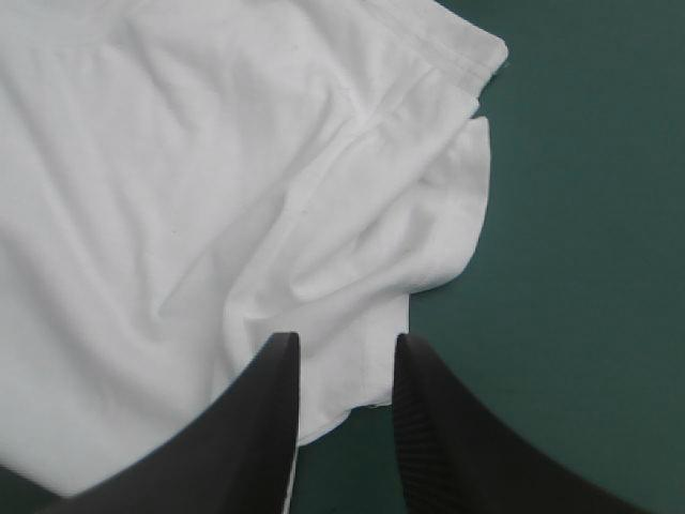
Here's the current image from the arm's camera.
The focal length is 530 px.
Q: What's the range from the camera to pixel 333,454 in centimetres?
A: 25.8
Q: Let me know the depth of pixel 643,402. Use centimetres.
A: 26.0
Q: How far is it from pixel 223,414 over to pixel 451,89 in centimetres?
A: 25.7
Q: What's the 3D distance pixel 643,402 to pixel 333,454 in centimetres?
A: 15.3
Q: Which would the camera see as farther away: pixel 621,361 or pixel 223,414?
A: pixel 621,361
